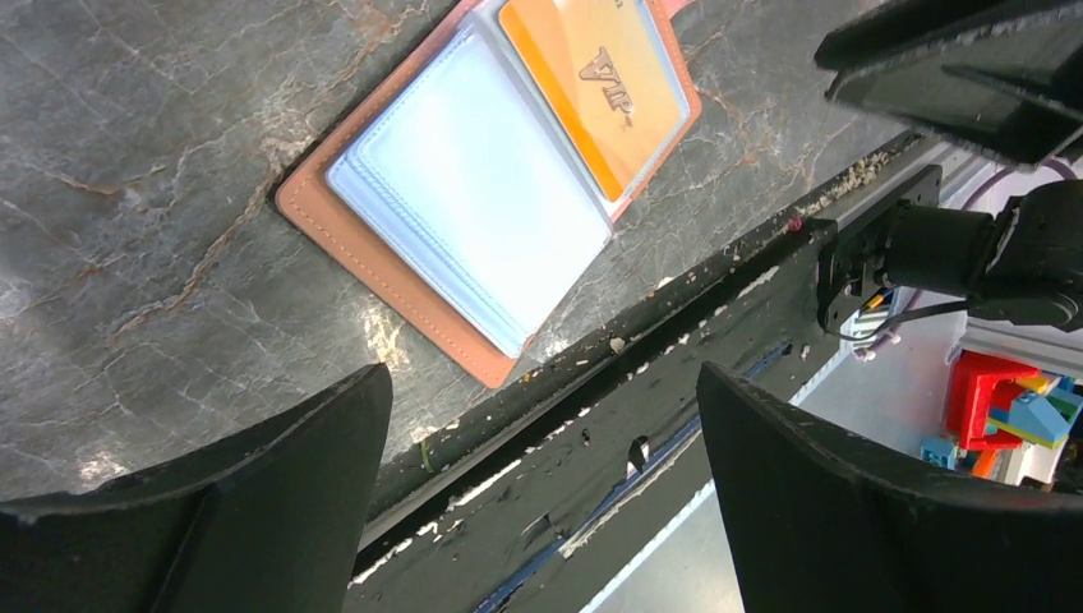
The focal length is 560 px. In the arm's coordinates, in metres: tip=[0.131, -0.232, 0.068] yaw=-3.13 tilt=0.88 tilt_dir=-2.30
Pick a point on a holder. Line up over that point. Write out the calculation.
Holder: at (485, 217)
Spot straight below the gripper: (442, 329)
Error right in the image ≈ 0.015 m
Error up in the image ≈ 0.037 m
Image right, in the arm's axes = (cos(yaw), sin(yaw)) = (cos(-3.13), sin(-3.13)) = (-1.000, -0.012)
Image up, in the arm's axes = (-sin(yaw), cos(yaw)) = (0.012, -1.000)
Move = error right × image right + error up × image up = 0.015 × (-1.000, -0.012) + 0.037 × (0.012, -1.000) = (-0.015, -0.037) m
New position = tip + move = (0.131, -0.232) + (-0.015, -0.037) = (0.116, -0.269) m
Length of the move = √((-0.015)² + (-0.037)²) = 0.040 m
Lined up to begin with (within 0.02 m)? 0.040 ≥ 0.02, so no
